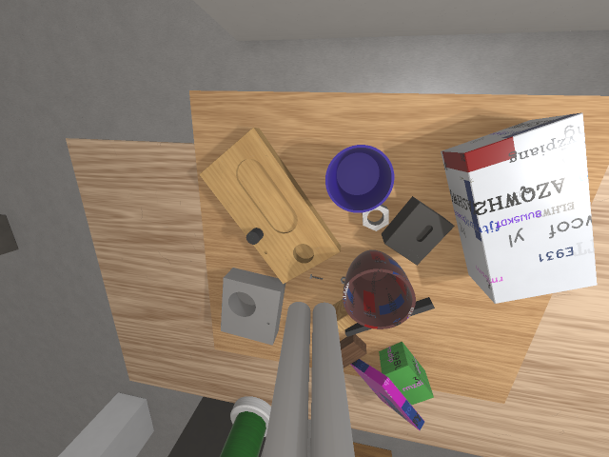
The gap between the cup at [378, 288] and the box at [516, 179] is 7.9cm.
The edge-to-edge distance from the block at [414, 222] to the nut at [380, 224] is 0.6cm.
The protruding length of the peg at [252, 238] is 1.7cm.
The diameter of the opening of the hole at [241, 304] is 4.5cm.
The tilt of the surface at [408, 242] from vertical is 90 degrees.
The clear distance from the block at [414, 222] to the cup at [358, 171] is 3.8cm.
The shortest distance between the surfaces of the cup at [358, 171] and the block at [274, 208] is 3.9cm.
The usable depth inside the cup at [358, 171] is 5.6cm.
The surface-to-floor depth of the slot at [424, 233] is 0.7cm.
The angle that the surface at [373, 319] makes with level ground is 89 degrees.
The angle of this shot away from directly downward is 21 degrees.
